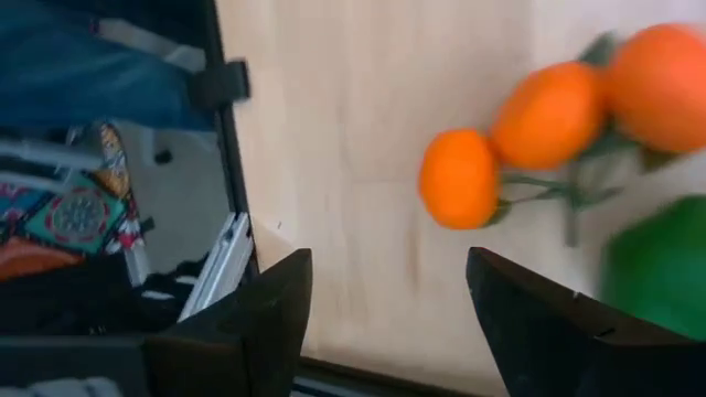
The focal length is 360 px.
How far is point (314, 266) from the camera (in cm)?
24.1
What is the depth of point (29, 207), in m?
1.324
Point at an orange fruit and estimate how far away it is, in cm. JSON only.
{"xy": [459, 169], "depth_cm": 14.0}
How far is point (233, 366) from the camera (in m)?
0.054
